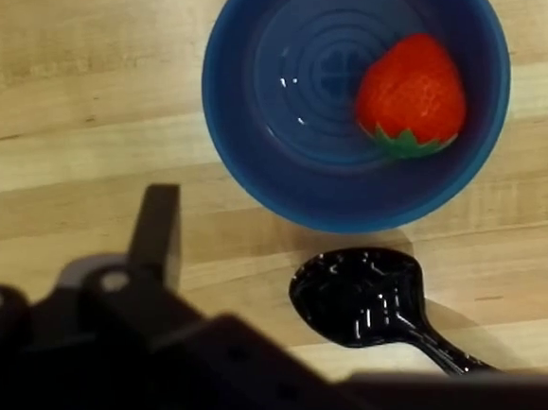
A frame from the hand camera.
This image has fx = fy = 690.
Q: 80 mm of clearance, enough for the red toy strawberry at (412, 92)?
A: Yes.
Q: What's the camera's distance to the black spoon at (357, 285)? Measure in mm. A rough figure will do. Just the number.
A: 326
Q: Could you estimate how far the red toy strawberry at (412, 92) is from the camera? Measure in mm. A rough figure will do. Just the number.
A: 271
